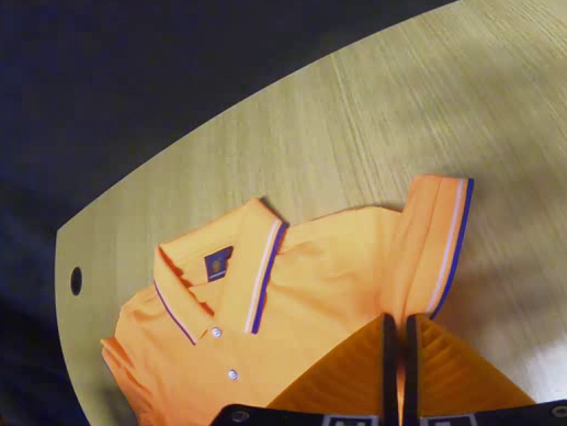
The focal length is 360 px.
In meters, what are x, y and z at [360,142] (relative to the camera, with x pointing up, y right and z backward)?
(0.066, 0.063, -0.280)

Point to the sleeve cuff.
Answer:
[451,245]

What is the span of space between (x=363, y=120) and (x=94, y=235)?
18.57 inches

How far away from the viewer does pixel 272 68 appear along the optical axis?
1.151 ft

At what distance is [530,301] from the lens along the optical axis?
0.168 metres

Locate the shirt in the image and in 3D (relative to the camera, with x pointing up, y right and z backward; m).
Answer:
(303,307), at (-0.081, 0.011, -0.257)

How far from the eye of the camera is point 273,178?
323mm

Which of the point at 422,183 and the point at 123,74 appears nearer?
the point at 422,183

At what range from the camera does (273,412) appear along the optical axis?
0.080 meters

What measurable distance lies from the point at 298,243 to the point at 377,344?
0.160 meters

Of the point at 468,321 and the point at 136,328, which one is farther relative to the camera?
the point at 136,328

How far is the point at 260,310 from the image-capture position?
0.279m

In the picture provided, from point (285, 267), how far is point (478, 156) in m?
0.176

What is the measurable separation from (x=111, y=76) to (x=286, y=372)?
351mm

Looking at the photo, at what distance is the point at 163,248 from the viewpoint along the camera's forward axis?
1.205 feet

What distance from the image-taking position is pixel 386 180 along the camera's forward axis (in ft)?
0.835

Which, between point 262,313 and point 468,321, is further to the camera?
point 262,313

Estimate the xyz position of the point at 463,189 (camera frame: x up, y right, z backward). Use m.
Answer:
(0.013, 0.091, -0.162)

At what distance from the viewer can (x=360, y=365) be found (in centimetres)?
11.1
